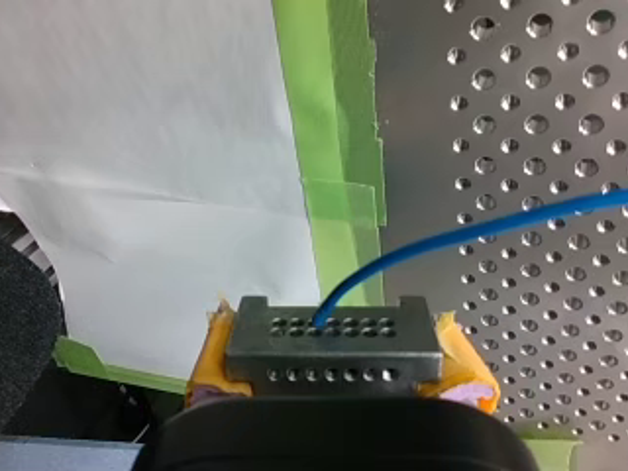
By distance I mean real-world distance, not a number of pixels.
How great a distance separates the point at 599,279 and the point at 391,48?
0.483ft

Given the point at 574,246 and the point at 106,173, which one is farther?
the point at 106,173

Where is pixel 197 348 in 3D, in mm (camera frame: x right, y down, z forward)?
(-91, 88, 459)

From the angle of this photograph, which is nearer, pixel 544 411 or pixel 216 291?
pixel 544 411

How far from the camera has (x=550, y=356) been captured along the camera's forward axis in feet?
1.06

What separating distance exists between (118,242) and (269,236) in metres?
0.14

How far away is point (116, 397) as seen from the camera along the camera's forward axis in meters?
0.93

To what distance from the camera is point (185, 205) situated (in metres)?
0.36

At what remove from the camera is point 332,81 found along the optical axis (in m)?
0.26

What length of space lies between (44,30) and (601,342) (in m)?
0.33

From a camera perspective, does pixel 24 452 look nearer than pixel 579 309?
No

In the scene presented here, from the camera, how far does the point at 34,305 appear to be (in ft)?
1.62

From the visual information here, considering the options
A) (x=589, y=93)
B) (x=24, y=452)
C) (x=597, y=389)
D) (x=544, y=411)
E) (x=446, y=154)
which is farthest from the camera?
(x=24, y=452)

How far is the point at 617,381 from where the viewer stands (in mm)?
320

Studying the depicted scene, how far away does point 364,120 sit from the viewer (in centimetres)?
26.8

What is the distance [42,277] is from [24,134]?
0.519ft

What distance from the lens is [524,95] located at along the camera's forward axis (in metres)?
0.23

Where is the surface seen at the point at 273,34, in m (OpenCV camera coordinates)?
(-0.017, -0.086, 0.257)

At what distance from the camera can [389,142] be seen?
271mm

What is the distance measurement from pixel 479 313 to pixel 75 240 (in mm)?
301

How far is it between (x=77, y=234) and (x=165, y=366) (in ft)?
0.44

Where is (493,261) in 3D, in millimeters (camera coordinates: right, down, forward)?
(90, 13, 295)

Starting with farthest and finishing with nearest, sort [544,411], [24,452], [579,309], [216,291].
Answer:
[24,452], [216,291], [544,411], [579,309]
